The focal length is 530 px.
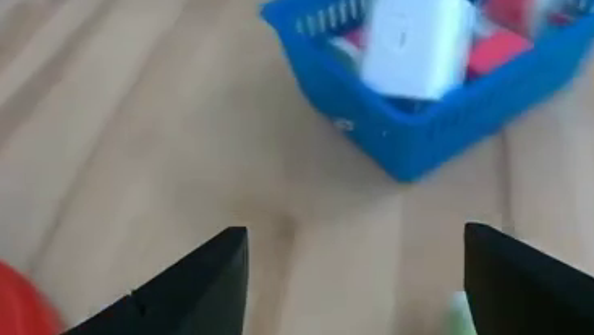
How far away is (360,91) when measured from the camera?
22.1 centimetres

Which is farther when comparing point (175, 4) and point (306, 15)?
point (175, 4)

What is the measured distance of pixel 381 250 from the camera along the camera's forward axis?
230 millimetres

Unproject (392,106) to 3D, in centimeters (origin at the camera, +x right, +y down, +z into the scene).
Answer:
(4.0, -2.5, 21.6)

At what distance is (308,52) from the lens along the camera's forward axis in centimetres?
24.3

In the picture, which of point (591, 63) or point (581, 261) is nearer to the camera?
point (581, 261)

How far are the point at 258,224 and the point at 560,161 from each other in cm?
15.0

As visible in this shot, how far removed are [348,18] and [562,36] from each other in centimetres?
11.1

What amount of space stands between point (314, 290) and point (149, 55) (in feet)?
0.68

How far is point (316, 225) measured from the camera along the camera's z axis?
0.24m

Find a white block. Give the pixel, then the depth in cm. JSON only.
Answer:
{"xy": [415, 39], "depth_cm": 21.0}

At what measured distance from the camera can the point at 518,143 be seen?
0.26 m

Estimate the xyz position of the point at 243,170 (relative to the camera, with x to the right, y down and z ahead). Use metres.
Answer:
(-0.027, 0.002, 0.271)

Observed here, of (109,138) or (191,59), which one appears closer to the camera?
(109,138)

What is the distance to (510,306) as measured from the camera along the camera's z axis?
84 millimetres

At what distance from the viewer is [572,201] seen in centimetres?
23.6

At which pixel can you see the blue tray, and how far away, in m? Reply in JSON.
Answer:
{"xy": [450, 72], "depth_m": 0.214}

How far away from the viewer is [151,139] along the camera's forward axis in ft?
0.96

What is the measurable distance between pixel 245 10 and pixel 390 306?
0.807 feet
